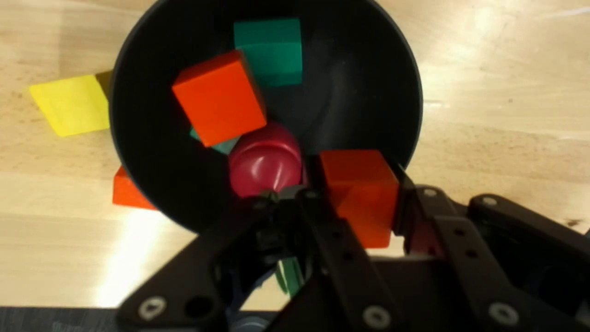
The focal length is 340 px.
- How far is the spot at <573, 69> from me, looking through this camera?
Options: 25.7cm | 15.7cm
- 25.7cm
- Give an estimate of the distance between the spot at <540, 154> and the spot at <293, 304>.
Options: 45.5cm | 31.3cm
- 31.3cm
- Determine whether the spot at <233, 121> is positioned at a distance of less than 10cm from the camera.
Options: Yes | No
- No
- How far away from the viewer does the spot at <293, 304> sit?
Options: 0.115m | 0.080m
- 0.080m
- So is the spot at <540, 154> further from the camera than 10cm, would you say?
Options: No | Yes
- Yes
